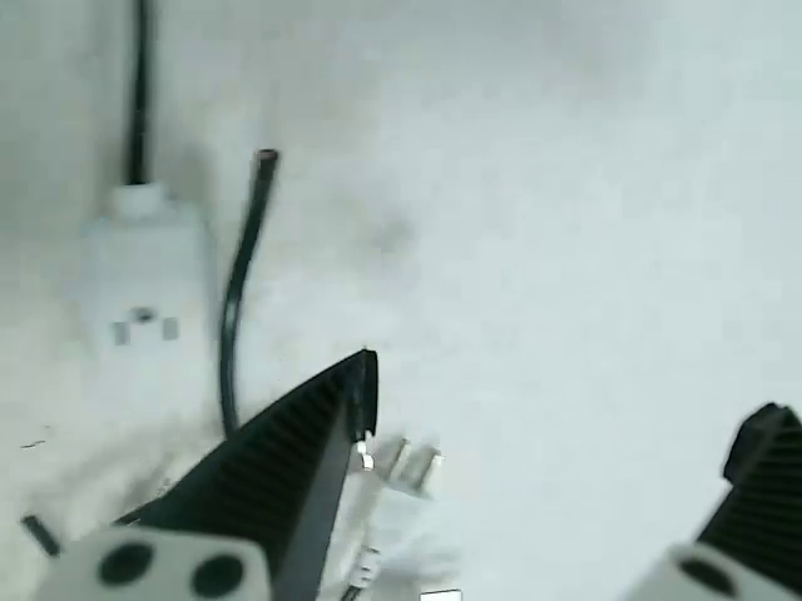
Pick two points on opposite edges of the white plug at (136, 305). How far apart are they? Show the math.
Real span ≈ 3.8 cm
Edges: (80, 310), (214, 300)
Span in the image = √((214 − 80)² + (310 − 300)²) = 134 px
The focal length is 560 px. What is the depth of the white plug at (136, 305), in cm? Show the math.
Distance = focal length × real span ÷ span in the image = 560 × 3.8 ÷ 134 = 15.9 cm
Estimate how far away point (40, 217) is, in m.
0.154
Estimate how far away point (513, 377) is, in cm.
19.3
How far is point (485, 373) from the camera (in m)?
0.191
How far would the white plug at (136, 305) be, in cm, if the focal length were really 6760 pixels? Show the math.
Distance = focal length × real span ÷ span in the image = 6760 × 3.8 ÷ 134 = 191.7 cm
